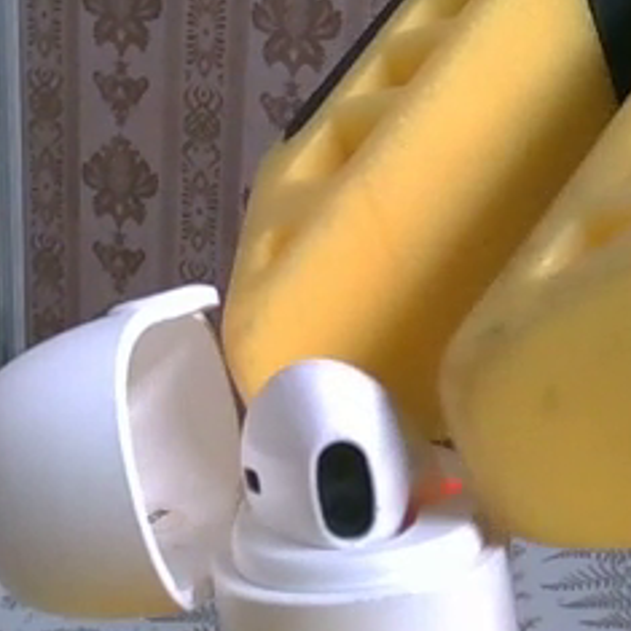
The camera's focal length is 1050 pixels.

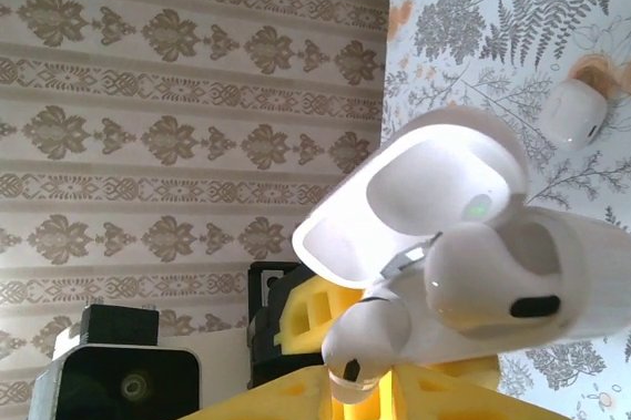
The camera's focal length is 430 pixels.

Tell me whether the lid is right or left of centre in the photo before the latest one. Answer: left
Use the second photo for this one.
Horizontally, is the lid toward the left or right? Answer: right
